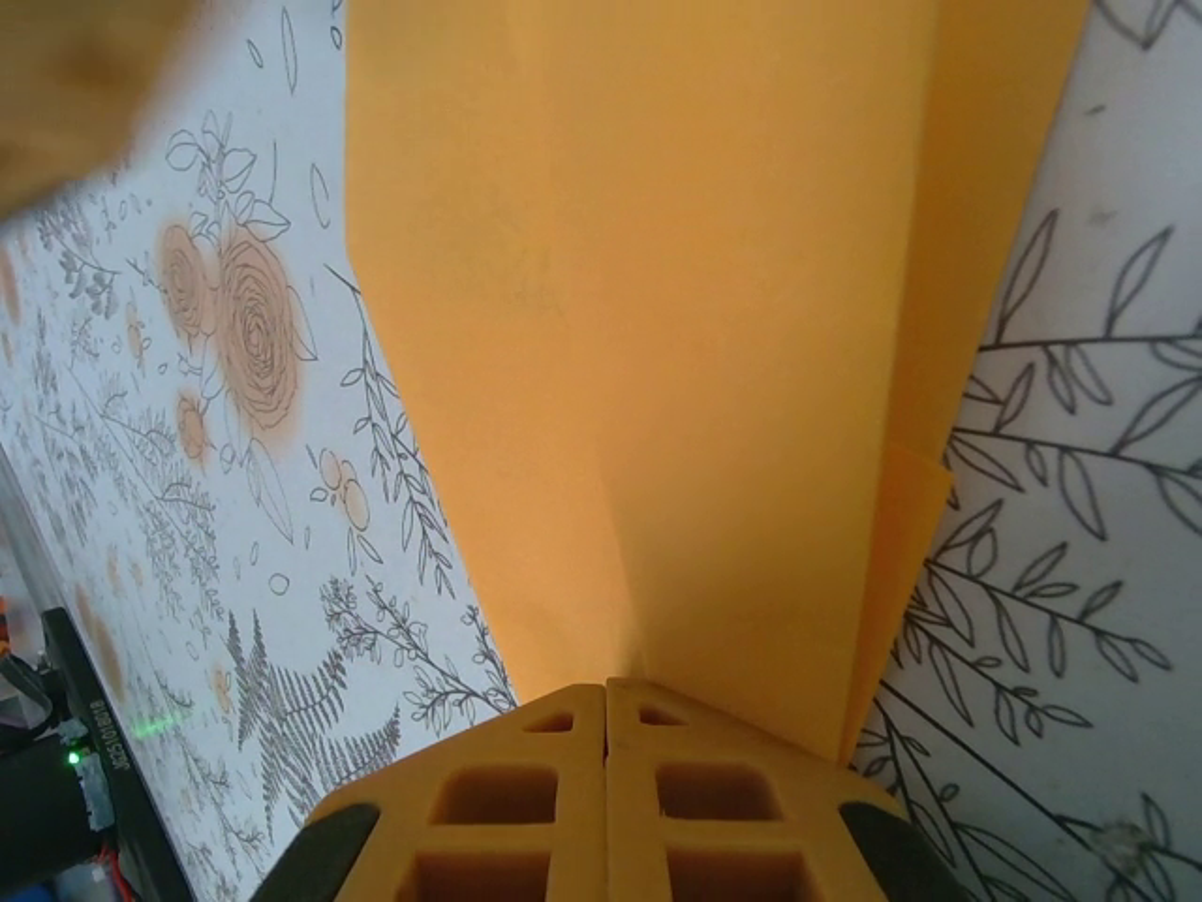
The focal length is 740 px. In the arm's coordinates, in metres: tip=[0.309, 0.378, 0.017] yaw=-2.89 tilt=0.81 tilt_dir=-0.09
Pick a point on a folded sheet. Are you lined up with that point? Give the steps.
Folded sheet: pixel (714, 339)
Going straight down, the gripper lands at: (616, 714)
Error right in the picture ≈ 0.015 m
Error up in the picture ≈ 0.048 m
Picture right, in the arm's axes = (cos(yaw), sin(yaw)) = (cos(-2.89), sin(-2.89)) = (-0.969, -0.249)
Picture up, in the arm's axes = (-sin(yaw), cos(yaw)) = (0.249, -0.969)
Move = error right * picture right + error up * picture up = 0.015 * (-0.969, -0.249) + 0.048 * (0.249, -0.969) = (-0.003, -0.050) m
New position = tip + move = (0.309, 0.378) + (-0.003, -0.050) = (0.306, 0.328) m
Distance to move = sqrt((-0.003)^2 + (-0.050)^2) = 0.050 m
Lined up (within 0.02 m)? 0.050 >= 0.02, so no
